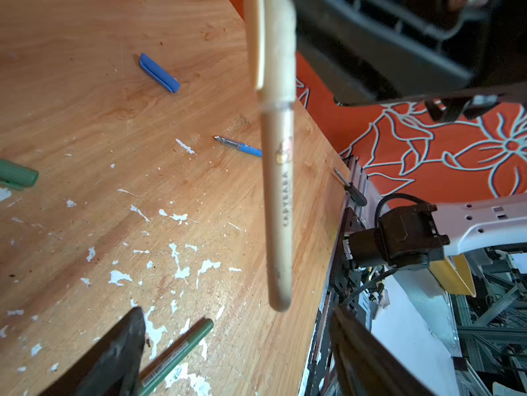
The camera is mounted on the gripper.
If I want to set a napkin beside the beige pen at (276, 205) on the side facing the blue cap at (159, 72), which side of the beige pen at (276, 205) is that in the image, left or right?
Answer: Left
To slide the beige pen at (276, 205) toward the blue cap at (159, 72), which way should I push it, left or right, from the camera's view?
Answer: Left
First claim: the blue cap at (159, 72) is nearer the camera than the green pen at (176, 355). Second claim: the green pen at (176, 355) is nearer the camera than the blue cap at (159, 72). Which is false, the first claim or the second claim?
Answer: The first claim
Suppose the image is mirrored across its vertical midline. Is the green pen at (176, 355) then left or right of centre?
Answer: Right
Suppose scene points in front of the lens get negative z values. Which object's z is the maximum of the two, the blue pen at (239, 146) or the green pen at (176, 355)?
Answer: The green pen
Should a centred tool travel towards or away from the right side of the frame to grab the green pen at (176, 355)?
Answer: Away from
